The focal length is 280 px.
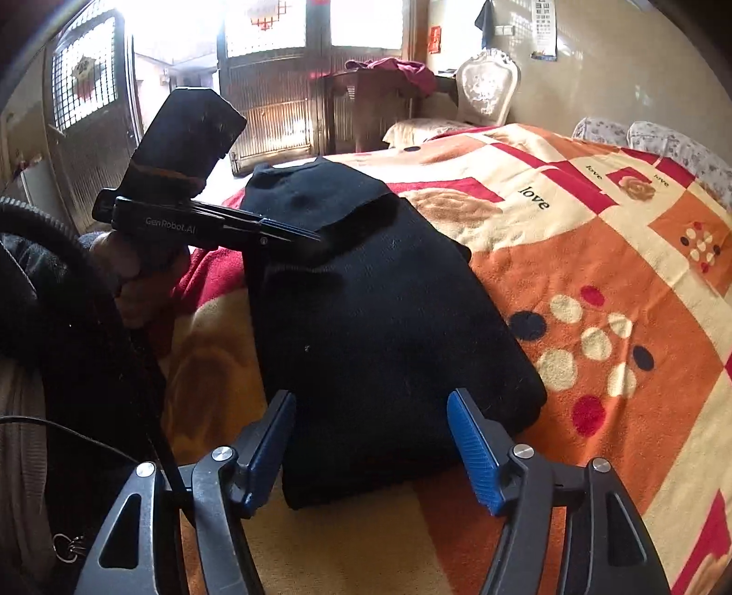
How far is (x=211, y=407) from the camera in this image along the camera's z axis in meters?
0.134

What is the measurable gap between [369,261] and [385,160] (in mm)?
356

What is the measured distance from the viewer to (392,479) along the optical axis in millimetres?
101

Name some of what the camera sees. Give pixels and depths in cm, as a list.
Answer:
- pants (380, 321): 14.2 cm

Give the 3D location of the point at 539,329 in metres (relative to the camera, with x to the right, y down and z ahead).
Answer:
(0.121, 0.020, 0.171)

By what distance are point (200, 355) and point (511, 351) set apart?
0.601 ft

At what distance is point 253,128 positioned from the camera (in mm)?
1946

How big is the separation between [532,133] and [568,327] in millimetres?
718

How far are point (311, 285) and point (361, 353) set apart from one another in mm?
54

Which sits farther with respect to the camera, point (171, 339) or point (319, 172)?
point (319, 172)

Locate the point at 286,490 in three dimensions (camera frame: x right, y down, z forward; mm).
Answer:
(-34, 79, 95)

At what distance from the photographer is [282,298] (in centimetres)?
15.9

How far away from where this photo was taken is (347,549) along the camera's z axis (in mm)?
82

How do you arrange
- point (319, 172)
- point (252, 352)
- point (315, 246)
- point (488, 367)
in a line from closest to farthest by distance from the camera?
point (488, 367) < point (252, 352) < point (315, 246) < point (319, 172)

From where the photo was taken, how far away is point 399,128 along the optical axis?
140.9 centimetres

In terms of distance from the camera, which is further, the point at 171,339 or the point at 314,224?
the point at 314,224

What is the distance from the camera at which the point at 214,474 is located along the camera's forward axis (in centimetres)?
5.8

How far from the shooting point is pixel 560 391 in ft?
0.439
